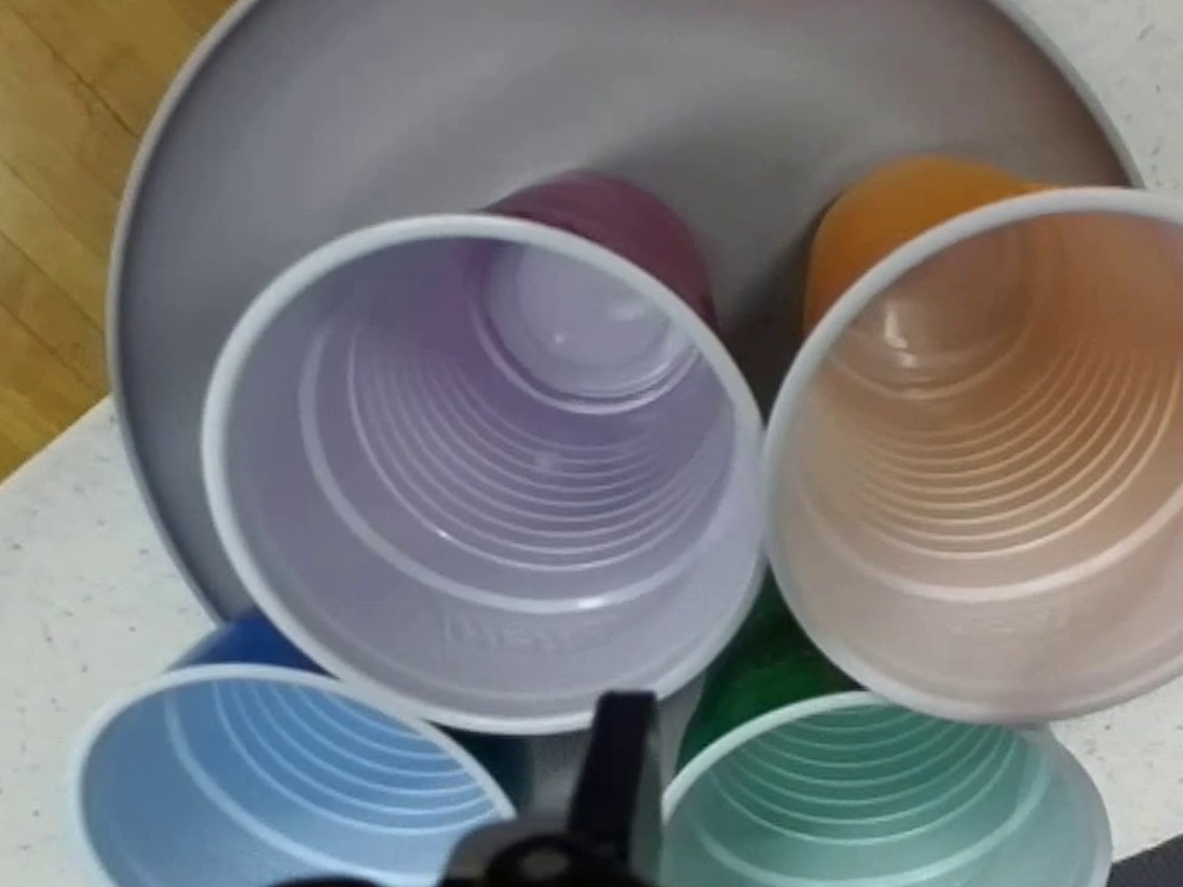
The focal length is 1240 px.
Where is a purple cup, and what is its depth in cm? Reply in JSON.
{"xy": [487, 431], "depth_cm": 28.9}
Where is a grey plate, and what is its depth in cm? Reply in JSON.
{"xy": [366, 108], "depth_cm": 28.2}
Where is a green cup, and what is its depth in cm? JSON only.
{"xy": [889, 826], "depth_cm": 29.7}
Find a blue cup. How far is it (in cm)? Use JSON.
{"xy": [268, 780], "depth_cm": 29.4}
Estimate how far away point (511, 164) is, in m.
0.29
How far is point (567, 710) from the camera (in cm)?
22.5
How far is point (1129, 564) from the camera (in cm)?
23.2
